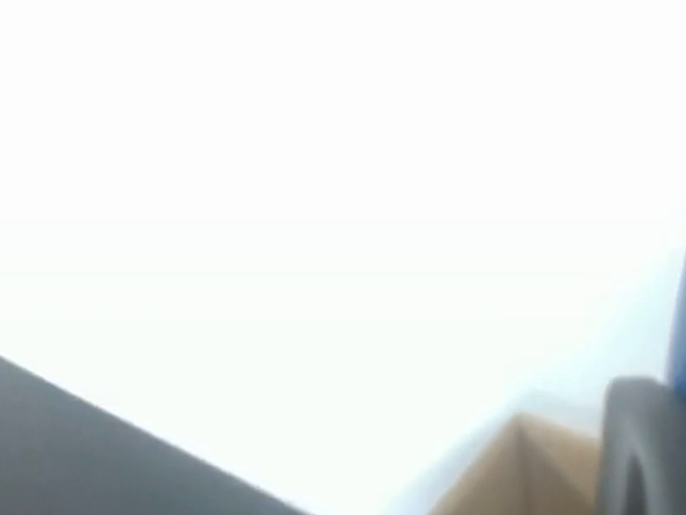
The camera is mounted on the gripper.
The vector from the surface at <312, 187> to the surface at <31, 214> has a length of 0.20 metres.
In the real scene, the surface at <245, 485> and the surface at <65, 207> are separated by 0.16 metres, point to point.
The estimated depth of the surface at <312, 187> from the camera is 0.37 metres.
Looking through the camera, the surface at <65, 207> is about 0.49 metres away.
